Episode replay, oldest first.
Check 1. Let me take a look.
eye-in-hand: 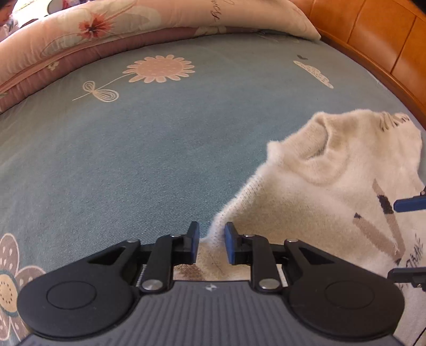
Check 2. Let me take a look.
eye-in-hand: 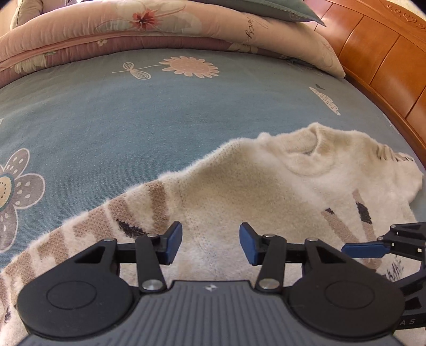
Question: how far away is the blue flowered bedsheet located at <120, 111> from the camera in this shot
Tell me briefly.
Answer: Depth: 11.0 inches.

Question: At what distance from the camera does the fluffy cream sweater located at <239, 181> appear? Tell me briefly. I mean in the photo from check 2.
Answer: Estimated at 8.0 inches.

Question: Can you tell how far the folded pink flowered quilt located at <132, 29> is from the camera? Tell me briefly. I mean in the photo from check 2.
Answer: 16.0 inches.

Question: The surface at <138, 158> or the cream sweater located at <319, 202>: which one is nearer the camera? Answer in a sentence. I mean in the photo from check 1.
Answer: That's the cream sweater located at <319, 202>.

